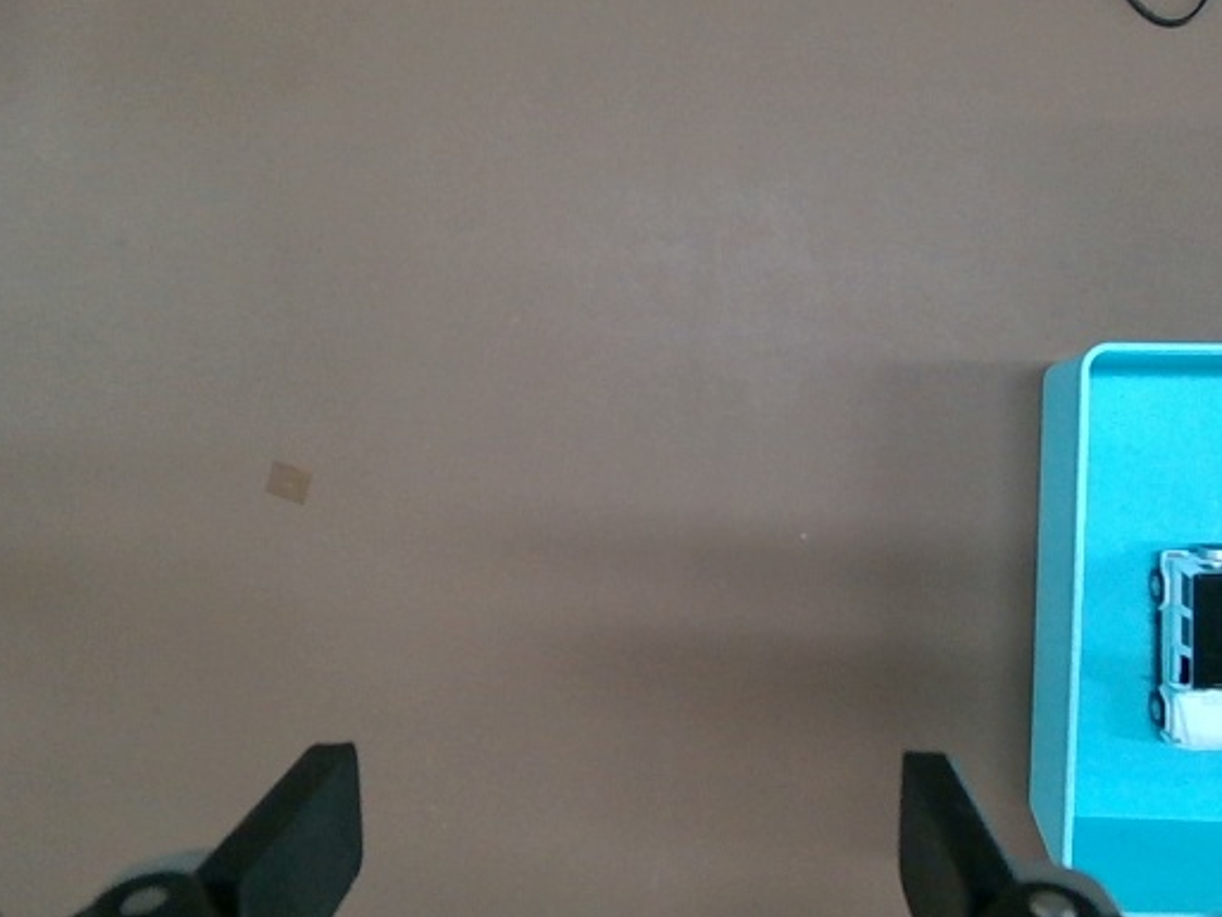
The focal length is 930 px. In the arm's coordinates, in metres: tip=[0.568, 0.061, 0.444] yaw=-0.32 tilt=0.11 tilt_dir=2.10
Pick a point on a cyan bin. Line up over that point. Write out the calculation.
Cyan bin: pixel (1056, 582)
Spot straight below the gripper: (735, 501)
Offset right in the picture ~ 0.190 m
Offset up in the picture ~ -0.042 m
Picture right, in the arm's axes = (cos(yaw), sin(yaw)) = (cos(-0.32), sin(-0.32)) = (0.949, -0.315)
Picture up, in the arm's axes = (-sin(yaw), cos(yaw)) = (0.315, 0.949)
Move = offset right * picture right + offset up * picture up = 0.190 * (0.949, -0.315) + (-0.042) * (0.315, 0.949) = (0.167, -0.100) m
Goal = tip + move = (0.568, 0.061) + (0.167, -0.100) = (0.735, -0.039) m
Distance to move = sqrt(0.167**2 + (-0.100)**2) = 0.195 m
Lined up before the move (within 0.02 m)? 0.195 >= 0.02, so no
